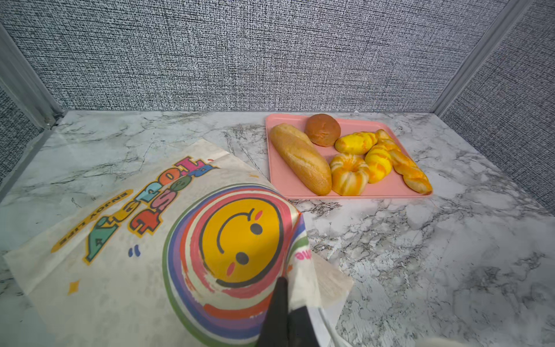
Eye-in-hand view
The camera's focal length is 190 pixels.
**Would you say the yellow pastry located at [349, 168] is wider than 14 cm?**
nope

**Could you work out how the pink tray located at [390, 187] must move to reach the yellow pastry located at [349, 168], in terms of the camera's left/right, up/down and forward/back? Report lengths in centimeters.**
left: 10.4 cm; up: 3.9 cm; back: 3.2 cm

